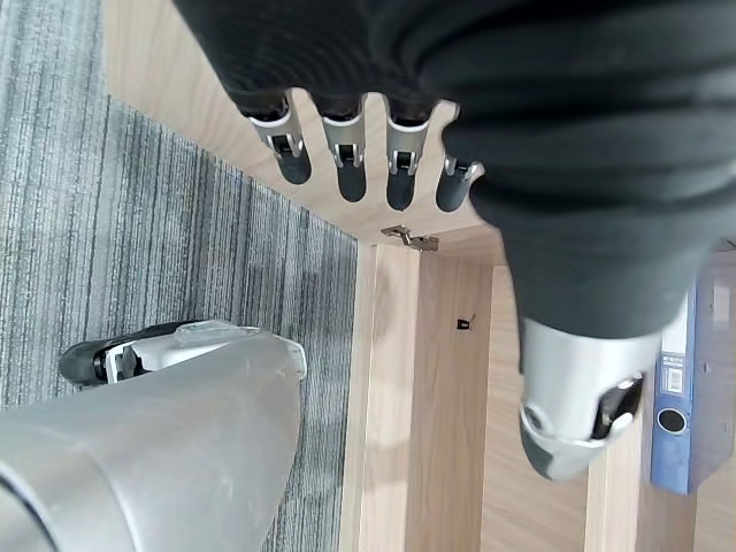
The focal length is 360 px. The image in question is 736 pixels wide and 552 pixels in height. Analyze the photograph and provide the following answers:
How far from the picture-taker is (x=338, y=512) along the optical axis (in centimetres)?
66.0

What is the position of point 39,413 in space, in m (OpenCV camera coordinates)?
(-0.094, 0.034, 0.100)

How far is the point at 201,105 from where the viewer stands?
41.6 cm

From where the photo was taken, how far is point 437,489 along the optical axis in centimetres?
70.8

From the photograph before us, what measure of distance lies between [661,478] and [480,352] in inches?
16.65

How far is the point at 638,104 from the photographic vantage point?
0.04 meters

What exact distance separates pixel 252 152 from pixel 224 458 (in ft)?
1.45

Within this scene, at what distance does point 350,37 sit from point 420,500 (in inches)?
30.27

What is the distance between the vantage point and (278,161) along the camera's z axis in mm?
162

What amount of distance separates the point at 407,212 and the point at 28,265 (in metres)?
0.48

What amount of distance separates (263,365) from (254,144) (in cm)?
35.8

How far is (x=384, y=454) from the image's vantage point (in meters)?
0.65

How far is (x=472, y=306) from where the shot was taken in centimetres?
77.2

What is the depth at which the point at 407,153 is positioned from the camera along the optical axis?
0.15m

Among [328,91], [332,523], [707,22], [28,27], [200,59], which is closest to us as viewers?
[707,22]

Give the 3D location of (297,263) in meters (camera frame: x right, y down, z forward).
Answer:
(-0.136, -0.053, 0.624)

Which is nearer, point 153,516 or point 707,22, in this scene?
point 707,22

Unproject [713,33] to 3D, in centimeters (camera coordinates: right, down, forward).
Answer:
(3.8, -2.9, 4.0)

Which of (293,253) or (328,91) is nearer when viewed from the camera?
(328,91)

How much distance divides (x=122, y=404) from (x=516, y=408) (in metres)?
0.76

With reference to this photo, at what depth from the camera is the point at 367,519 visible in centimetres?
62.6

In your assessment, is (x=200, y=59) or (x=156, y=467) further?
(x=200, y=59)

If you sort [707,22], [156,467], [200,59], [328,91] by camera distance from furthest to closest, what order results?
[200,59] → [156,467] → [328,91] → [707,22]
